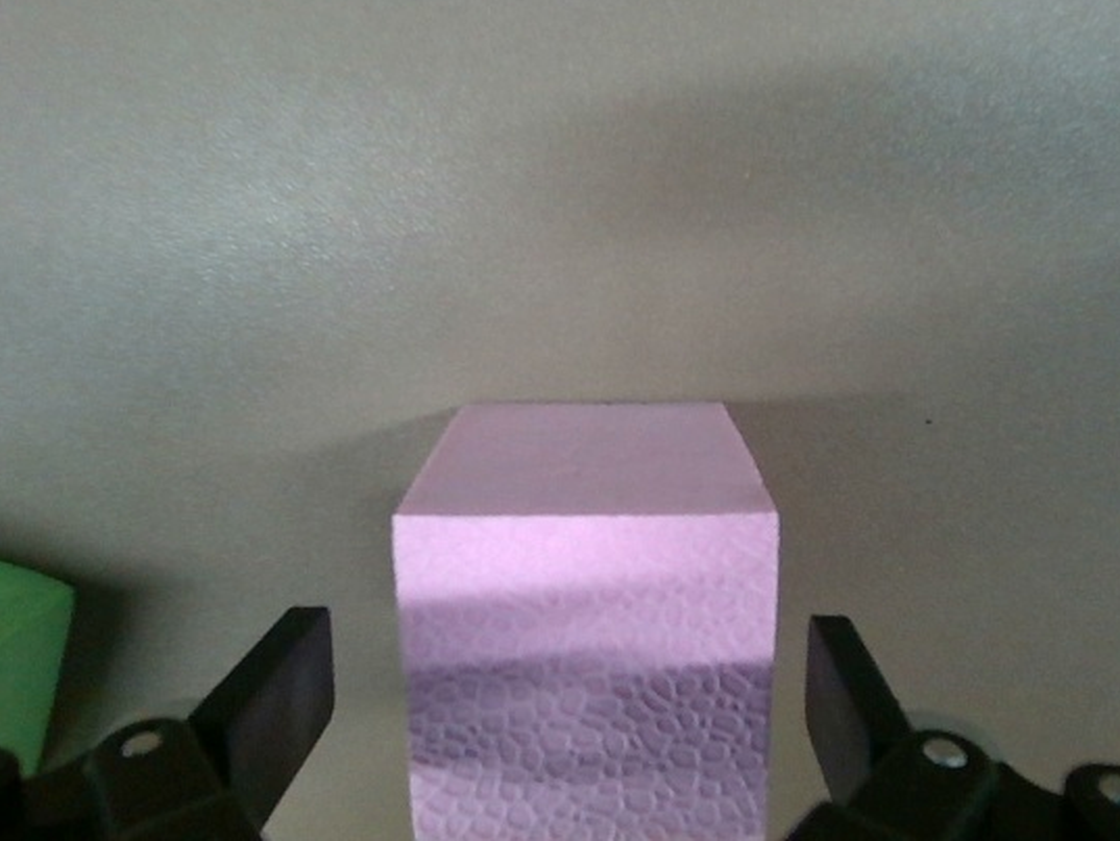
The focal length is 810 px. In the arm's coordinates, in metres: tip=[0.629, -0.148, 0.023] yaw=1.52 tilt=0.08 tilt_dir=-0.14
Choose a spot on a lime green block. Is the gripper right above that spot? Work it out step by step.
Lime green block: pixel (1, 641)
Going straight down, the gripper lands at: (571, 654)
Error right in the picture ≈ -0.120 m
Error up in the picture ≈ 0.002 m
Picture right, in the arm's axes = (cos(yaw), sin(yaw)) = (cos(1.52), sin(1.52)) = (0.051, 0.999)
Picture up, in the arm's axes = (-sin(yaw), cos(yaw)) = (-0.999, 0.051)
Move = error right × picture right + error up × picture up = -0.120 × (0.051, 0.999) + 0.002 × (-0.999, 0.051) = (-0.008, -0.120) m
New position = tip + move = (0.629, -0.148) + (-0.008, -0.120) = (0.621, -0.268) m
Length of the move = √((-0.008)² + (-0.120)²) = 0.120 m
Lined up (within 0.02 m)? 0.120 ≥ 0.02, so no
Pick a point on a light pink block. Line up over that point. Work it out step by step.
Light pink block: pixel (582, 612)
Going straight down, the gripper lands at: (571, 654)
Error right in the picture ≈ 0.006 m
Error up in the picture ≈ 0.028 m
Picture right, in the arm's axes = (cos(yaw), sin(yaw)) = (cos(1.52), sin(1.52)) = (0.051, 0.999)
Picture up, in the arm's axes = (-sin(yaw), cos(yaw)) = (-0.999, 0.051)
Move = error right × picture right + error up × picture up = 0.006 × (0.051, 0.999) + 0.028 × (-0.999, 0.051) = (-0.028, 0.007) m
New position = tip + move = (0.629, -0.148) + (-0.028, 0.007) = (0.601, -0.141) m
Length of the move = √((-0.028)² + 0.007²) = 0.029 m
Lined up already (within 0.02 m)? 0.029 ≥ 0.02, so no
